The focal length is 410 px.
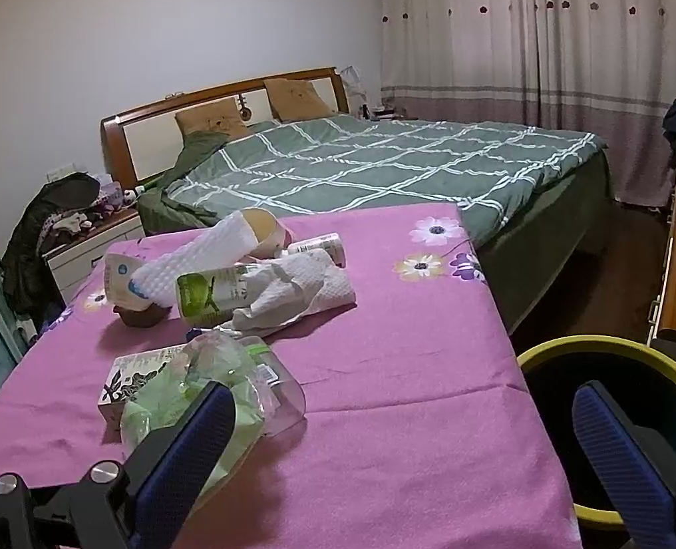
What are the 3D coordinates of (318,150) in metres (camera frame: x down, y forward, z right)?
(-0.691, 2.213, -0.122)

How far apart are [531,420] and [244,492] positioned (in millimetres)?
218

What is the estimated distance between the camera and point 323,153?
2.12 metres

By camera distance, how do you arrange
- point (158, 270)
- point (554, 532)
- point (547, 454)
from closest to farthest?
point (554, 532) → point (547, 454) → point (158, 270)

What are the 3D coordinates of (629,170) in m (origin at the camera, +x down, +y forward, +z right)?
(-0.735, 2.237, 1.993)

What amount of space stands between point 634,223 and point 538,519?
2.73 meters

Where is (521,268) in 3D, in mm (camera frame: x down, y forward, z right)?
(-18, 1127, 541)

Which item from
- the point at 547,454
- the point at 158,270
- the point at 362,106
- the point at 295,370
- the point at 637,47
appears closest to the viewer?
the point at 547,454

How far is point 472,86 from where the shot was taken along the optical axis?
9.633 ft

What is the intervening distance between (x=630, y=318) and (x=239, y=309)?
169.3cm

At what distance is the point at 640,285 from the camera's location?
160.0 centimetres

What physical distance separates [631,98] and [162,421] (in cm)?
305.2

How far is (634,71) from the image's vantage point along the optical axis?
1965 millimetres

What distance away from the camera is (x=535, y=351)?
38.7cm

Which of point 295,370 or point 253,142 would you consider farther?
point 253,142

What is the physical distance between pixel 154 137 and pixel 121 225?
0.66 metres

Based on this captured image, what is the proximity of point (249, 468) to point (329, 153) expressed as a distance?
1.99 metres

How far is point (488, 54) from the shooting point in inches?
107.36

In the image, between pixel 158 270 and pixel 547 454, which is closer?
pixel 547 454

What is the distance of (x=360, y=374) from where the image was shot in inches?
13.63

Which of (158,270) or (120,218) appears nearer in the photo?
(158,270)

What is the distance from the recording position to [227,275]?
430 millimetres

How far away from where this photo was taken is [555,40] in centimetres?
229.3
